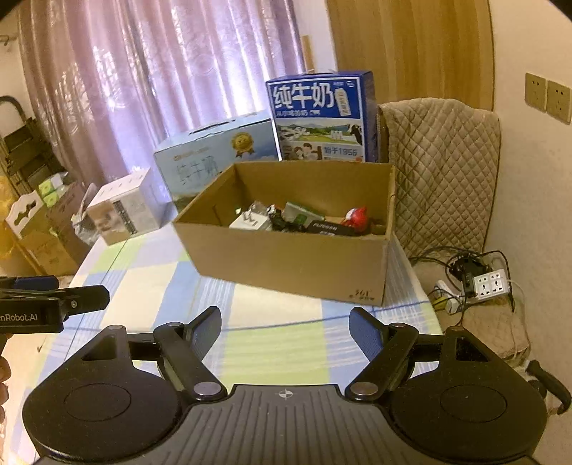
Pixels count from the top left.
the cardboard box located at [286, 258] depth (from camera) (mm) ... 360
the spot at [75, 247] vs the spot at [497, 318] closest ... spot at [497, 318]
depth at the spot at [379, 308] (mm) ... 369
which farther the spot at [218, 45] vs the spot at [272, 255] ... spot at [218, 45]
nearer item, the spot at [442, 350] vs the spot at [177, 40] ... spot at [442, 350]
the cardboard box located at [286, 258] / the spot at [218, 45] distance (mm) ... 1337
